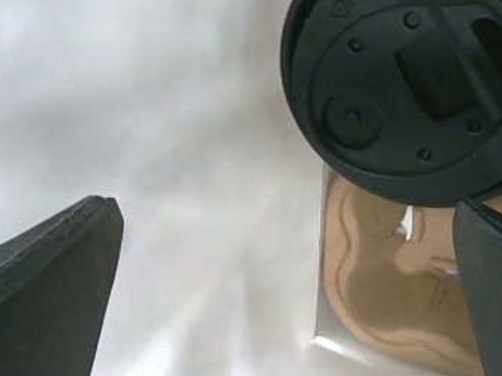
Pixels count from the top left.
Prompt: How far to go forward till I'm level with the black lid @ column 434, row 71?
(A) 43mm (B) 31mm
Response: (A)

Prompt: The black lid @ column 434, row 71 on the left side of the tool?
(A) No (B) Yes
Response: (A)

